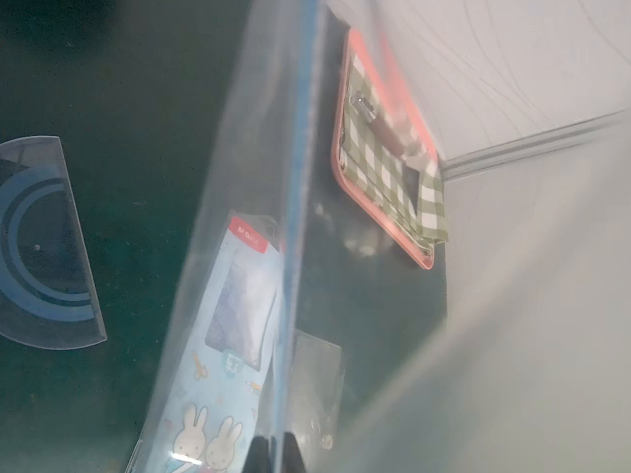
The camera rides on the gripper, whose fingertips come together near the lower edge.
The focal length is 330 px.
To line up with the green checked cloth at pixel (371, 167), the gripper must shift right.
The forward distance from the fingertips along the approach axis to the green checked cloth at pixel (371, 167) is 36.9 centimeters.
